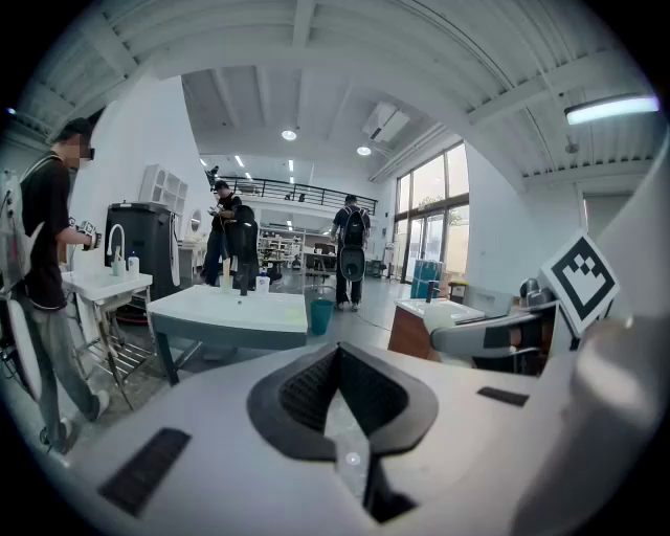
Query: The spot at (441, 290) is how far from the camera? In meters, please. No need to be exact.
Result: 3.2 metres
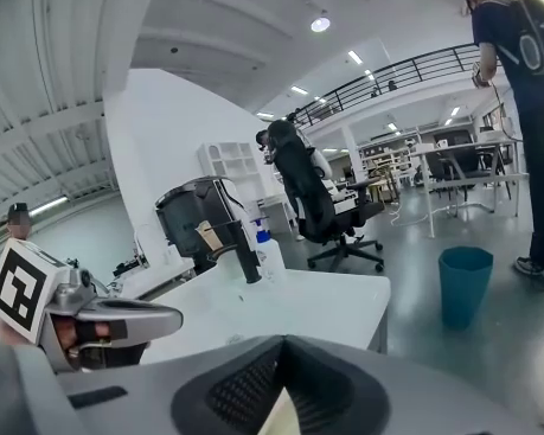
Query: The spot at (330, 129) is how far from the camera? In meters, please. No need to be exact.
Result: 4.7 metres
